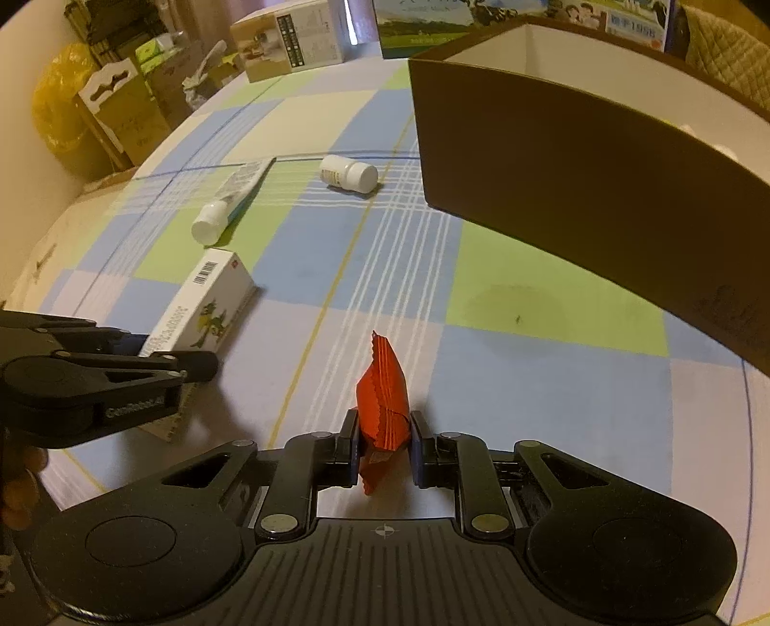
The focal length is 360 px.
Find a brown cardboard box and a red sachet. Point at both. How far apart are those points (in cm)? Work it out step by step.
Brown cardboard box: at (552, 146), depth ≈ 16.2 cm
Red sachet: at (380, 390), depth ≈ 12.6 cm
Offset in the image plane ≈ 15.2 cm
Depth offset = 16.2 - 12.6 = 3.6 cm
Distance = √(offset in the image plane² + depth offset²) = √(15.2² + 3.6²) = 15.6 cm
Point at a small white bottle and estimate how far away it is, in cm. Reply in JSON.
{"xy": [343, 172], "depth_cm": 27.5}
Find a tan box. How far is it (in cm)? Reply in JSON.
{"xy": [287, 37], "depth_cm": 44.3}
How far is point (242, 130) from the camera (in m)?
0.408
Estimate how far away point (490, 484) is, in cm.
7.1
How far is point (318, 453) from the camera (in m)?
0.091
